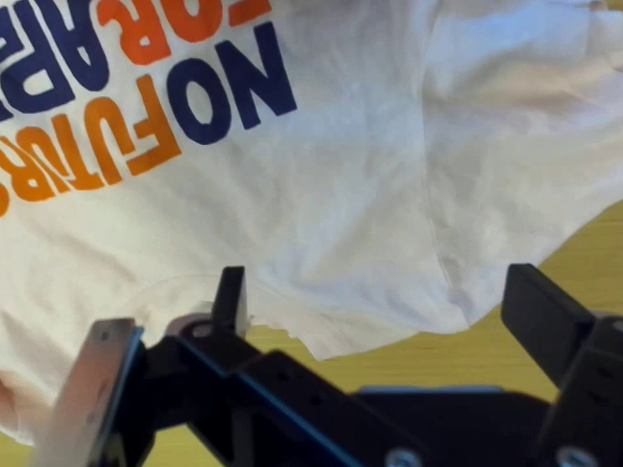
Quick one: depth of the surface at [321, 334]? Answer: ~29.3 cm
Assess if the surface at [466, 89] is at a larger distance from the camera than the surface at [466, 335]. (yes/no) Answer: no
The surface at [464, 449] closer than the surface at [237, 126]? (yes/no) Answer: yes
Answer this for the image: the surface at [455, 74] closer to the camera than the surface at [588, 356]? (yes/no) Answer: no
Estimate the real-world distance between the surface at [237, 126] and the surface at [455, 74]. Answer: ~11.3 cm
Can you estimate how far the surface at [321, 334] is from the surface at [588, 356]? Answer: ~20.3 cm
